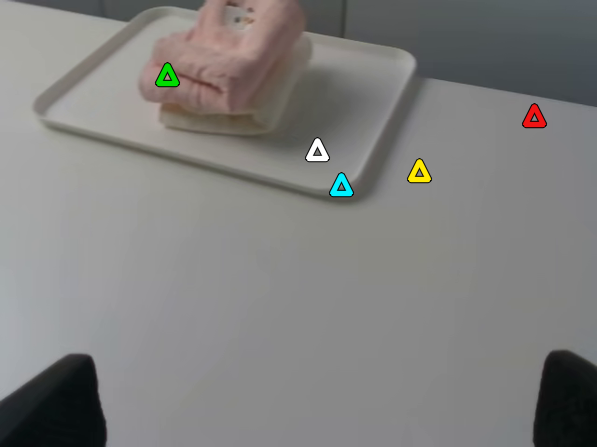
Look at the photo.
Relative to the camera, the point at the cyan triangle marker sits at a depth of 0.529 m.
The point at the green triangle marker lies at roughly 0.576 m from the camera.
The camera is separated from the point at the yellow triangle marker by 0.548 m.
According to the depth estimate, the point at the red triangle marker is 0.603 m from the camera.
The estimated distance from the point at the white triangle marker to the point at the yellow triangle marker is 0.103 m.
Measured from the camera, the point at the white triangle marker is 0.574 m away.
